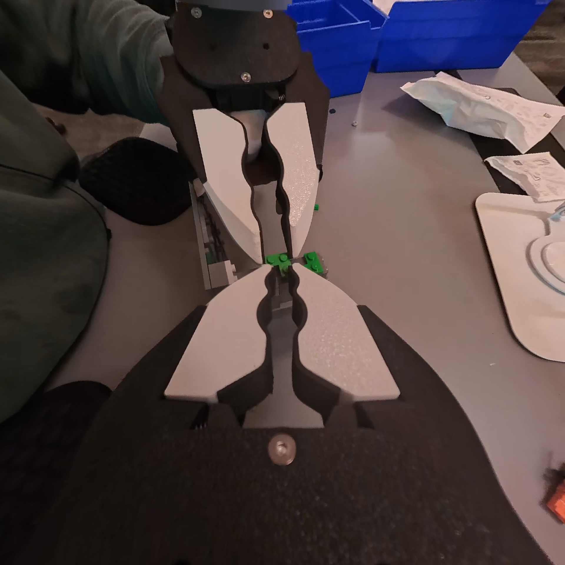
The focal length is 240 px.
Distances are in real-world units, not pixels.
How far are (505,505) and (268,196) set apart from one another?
343mm

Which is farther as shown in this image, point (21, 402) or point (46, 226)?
point (46, 226)

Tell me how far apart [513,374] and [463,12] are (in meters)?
0.595

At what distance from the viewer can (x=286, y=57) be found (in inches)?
5.44

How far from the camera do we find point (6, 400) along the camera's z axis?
179 millimetres

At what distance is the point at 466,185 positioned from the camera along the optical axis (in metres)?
0.345

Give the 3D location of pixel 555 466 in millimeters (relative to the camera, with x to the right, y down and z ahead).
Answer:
(226, 153, 196)

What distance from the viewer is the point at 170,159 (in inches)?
13.77

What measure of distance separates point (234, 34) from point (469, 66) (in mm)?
633

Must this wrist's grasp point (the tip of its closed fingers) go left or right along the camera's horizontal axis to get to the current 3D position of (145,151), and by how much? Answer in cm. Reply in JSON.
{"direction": "left", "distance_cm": 20.7}

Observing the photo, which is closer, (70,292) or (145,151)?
(70,292)

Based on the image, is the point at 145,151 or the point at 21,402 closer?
the point at 21,402

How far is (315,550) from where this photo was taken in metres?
0.038

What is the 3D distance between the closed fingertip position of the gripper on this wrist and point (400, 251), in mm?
211

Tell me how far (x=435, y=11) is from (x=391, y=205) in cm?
38.6

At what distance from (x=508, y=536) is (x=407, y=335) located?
0.224 m

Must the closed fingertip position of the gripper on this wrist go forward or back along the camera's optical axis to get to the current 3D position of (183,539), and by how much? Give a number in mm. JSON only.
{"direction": "back", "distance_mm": 106}

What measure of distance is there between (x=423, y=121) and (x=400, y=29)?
18.0 centimetres

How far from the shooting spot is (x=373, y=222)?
31.5 centimetres

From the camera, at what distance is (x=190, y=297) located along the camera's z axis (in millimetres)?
269

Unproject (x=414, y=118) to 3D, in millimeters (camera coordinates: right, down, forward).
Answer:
(235, -291, 421)

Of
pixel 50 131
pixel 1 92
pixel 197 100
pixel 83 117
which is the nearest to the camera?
pixel 197 100

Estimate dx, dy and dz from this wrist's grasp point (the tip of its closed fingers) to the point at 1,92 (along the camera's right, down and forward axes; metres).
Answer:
(-0.255, -0.164, 0.071)

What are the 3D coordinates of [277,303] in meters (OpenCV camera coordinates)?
(-0.003, 0.014, 0.159)

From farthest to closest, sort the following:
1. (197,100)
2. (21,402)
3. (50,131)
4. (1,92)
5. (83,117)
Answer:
1. (83,117)
2. (50,131)
3. (1,92)
4. (21,402)
5. (197,100)

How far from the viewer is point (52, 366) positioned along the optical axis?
0.700 ft

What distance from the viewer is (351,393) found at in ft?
0.210
